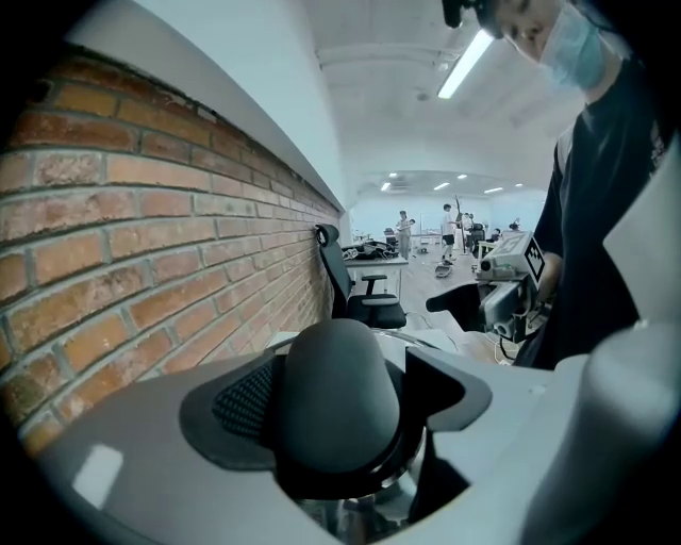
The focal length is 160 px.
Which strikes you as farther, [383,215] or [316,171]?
[383,215]

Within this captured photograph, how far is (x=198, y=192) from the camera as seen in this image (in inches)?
10.49

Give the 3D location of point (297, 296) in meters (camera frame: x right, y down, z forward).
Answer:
(-0.218, 0.123, 0.813)

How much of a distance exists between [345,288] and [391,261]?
2.261 feet

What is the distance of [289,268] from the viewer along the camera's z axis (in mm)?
748

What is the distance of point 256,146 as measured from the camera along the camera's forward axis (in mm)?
456

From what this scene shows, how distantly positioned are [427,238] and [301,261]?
4691mm

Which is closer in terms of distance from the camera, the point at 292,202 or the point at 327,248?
the point at 292,202

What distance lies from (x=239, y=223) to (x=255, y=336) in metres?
0.35

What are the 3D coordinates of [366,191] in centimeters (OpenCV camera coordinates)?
(79.5, -240.2, 437.1)

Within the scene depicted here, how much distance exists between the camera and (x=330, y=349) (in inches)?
3.85

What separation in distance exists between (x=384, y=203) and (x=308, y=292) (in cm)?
432.5

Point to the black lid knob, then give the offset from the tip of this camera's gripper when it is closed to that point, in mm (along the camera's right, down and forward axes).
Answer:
(334,400), offset (-10, 14, -39)

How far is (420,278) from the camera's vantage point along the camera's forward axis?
128.21 inches

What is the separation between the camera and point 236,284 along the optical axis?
15.66 inches

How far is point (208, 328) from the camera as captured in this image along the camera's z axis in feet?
0.94

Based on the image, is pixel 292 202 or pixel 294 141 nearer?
pixel 294 141

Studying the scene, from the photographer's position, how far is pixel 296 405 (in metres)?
0.07
